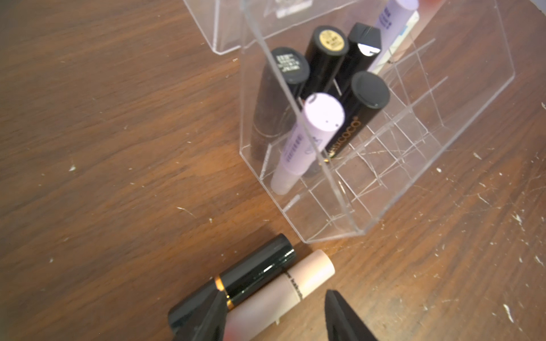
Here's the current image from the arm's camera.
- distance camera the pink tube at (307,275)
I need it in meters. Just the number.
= 0.122
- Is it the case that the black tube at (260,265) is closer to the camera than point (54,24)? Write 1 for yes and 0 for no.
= 1
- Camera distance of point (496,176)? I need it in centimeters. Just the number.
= 21.1
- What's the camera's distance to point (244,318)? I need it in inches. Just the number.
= 4.3
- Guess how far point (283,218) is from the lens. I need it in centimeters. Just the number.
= 15.2
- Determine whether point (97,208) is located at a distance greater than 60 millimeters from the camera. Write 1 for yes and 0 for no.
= 1
